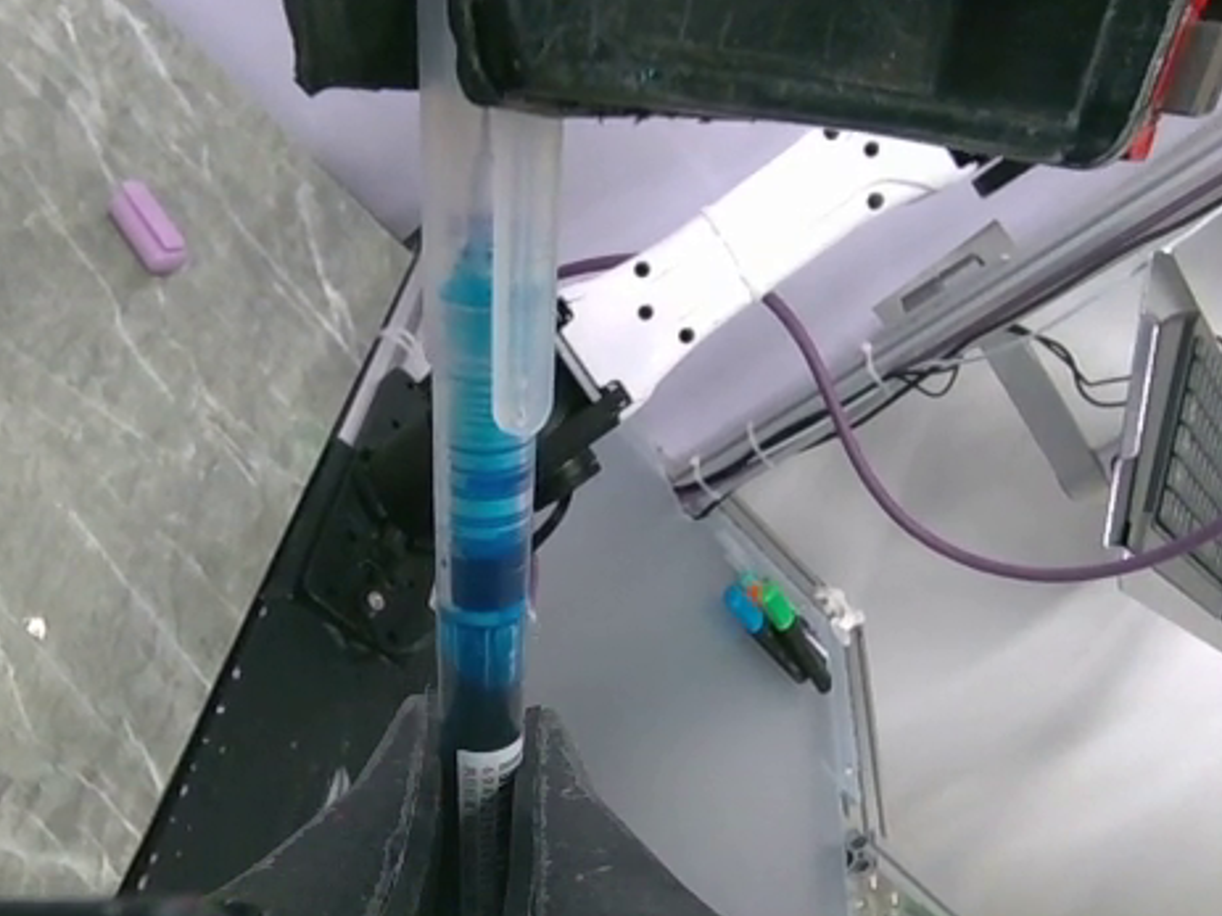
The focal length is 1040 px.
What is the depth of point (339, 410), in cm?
58.5
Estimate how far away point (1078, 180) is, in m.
0.690
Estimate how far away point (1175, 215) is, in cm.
64.9
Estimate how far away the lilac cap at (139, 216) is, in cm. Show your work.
True size ≈ 4.7 cm
Opposite edges: (119, 187), (175, 268)
Apparent size = √((175 - 119)² + (268 - 187)²) = 98 px
Depth = focal length × true size / apparent size = 1040 × 4.7 / 98 = 49.9 cm
